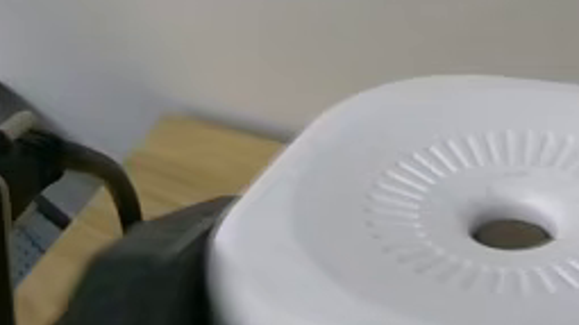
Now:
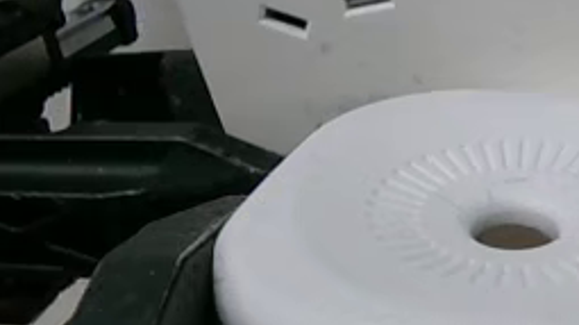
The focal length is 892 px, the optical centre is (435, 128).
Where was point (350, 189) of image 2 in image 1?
moved
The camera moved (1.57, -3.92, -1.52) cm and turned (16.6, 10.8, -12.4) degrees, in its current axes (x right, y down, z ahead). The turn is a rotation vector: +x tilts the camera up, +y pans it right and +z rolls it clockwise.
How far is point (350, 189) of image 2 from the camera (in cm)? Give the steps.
Same point in image 1: it moved, so can't triangulate
Estimated depth ≈ 9.6 cm
